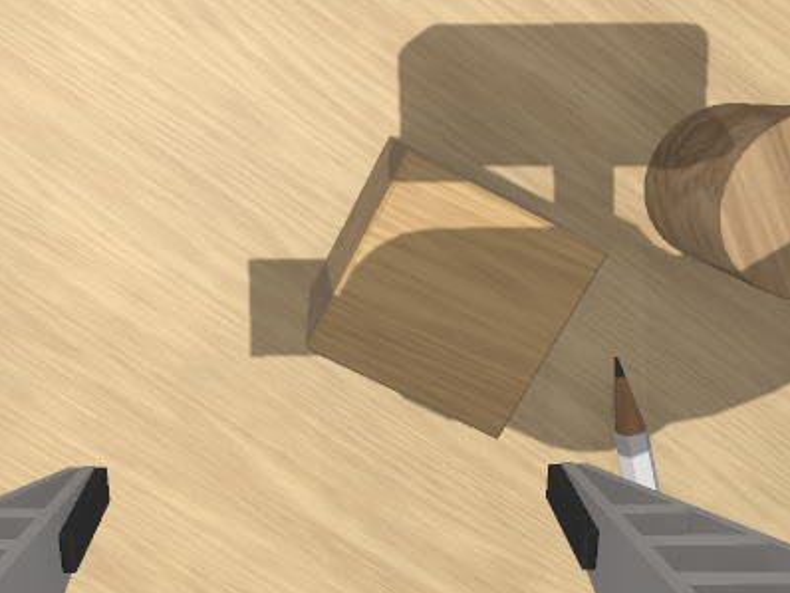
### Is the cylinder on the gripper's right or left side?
right

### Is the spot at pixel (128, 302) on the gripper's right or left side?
left

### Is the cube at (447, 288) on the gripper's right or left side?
right

